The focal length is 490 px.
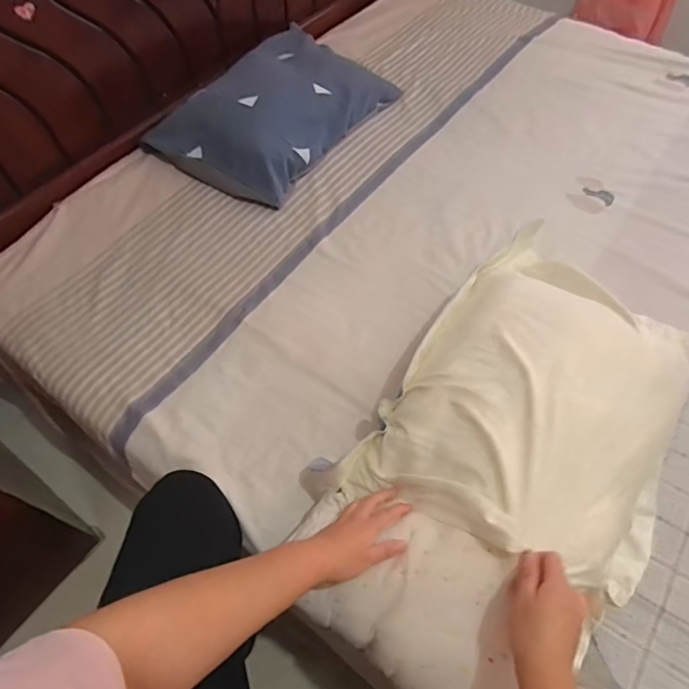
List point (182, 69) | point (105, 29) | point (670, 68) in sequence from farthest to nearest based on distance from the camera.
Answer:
point (670, 68), point (182, 69), point (105, 29)

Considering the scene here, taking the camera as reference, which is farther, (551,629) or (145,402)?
(145,402)

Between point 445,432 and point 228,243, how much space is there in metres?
0.63

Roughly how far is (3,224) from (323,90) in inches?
29.27

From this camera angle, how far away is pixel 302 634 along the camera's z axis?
2.961 feet

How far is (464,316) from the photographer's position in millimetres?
757

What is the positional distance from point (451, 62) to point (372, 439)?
3.808 ft

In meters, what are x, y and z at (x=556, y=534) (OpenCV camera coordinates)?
(0.243, 0.218, 0.559)

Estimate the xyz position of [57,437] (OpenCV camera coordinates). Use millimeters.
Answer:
(-633, 205, 1072)

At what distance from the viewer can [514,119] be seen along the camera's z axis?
48.36 inches

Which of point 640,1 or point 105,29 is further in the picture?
point 640,1

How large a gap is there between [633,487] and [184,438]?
65.8 cm

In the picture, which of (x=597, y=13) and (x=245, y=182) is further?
(x=597, y=13)

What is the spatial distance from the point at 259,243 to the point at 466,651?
2.622ft

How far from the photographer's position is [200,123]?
3.536 ft

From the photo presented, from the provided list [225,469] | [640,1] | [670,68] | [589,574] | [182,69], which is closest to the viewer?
[589,574]

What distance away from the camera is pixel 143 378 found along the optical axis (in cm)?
86.4

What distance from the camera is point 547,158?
45.49 inches

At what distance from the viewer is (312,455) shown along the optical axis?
0.79 m

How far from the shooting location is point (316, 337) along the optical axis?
89.6cm

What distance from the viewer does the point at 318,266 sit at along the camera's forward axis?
976mm

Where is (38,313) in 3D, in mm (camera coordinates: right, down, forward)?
(-586, -60, 932)

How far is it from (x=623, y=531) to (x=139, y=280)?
0.92m
